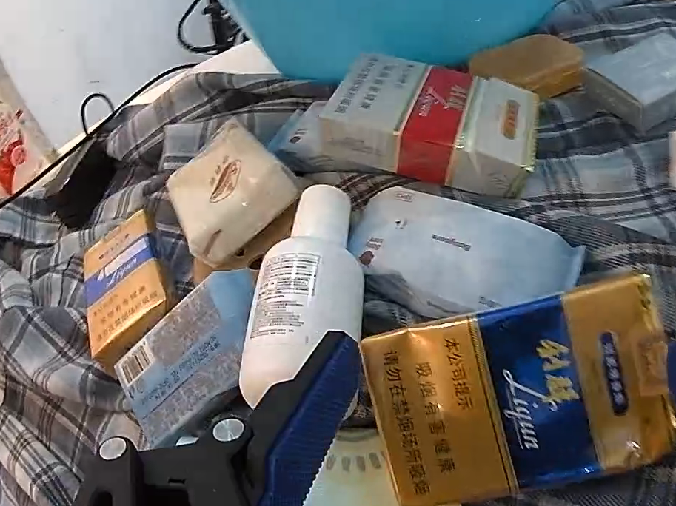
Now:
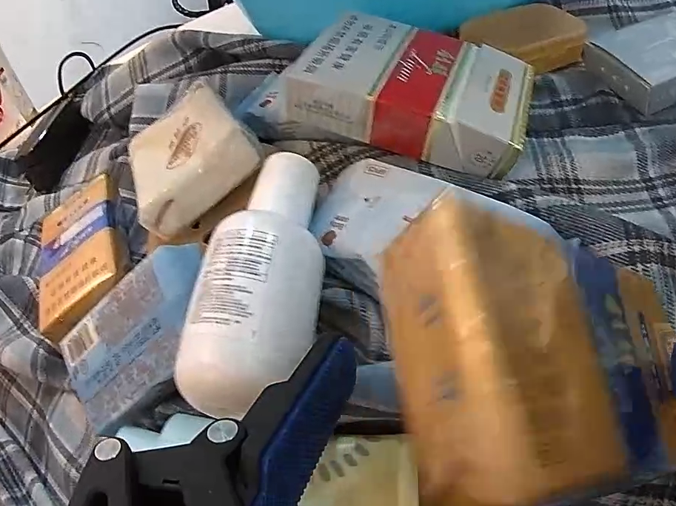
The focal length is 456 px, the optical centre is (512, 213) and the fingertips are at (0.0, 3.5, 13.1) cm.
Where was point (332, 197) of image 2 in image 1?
[364, 221]
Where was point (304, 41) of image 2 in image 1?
[325, 81]
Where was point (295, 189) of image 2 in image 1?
[333, 216]
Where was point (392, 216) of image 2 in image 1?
[422, 235]
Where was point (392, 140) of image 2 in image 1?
[416, 169]
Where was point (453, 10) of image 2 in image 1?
[461, 45]
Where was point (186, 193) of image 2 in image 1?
[231, 224]
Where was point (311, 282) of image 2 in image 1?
[354, 296]
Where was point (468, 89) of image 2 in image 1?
[481, 119]
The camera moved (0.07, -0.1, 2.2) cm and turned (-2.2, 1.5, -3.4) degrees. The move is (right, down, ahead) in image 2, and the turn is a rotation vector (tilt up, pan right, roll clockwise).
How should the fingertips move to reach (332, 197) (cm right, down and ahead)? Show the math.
Match in image 1: (364, 221)
Lens distortion: too large to triangulate
Estimated depth: about 15.2 cm
Right of the camera: about -6.4 cm
Down from the camera: about -0.6 cm
Offset = (right, down, depth) - fingertips = (-6.4, -0.6, 15.2) - (0.0, 3.5, 13.1) = (-6.4, -4.1, 2.1) cm
Is that point where the fingertips would close? no
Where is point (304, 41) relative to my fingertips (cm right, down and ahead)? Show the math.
Match in image 1: (325, 81)
Lens distortion: too large to triangulate
Estimated depth: about 21.0 cm
Right of the camera: about -10.9 cm
Down from the camera: about -9.0 cm
Offset = (right, down, depth) - fingertips = (-10.9, -9.0, 21.0) - (0.0, 3.5, 13.1) = (-10.9, -12.5, 7.9) cm
Is that point where the fingertips would close? no
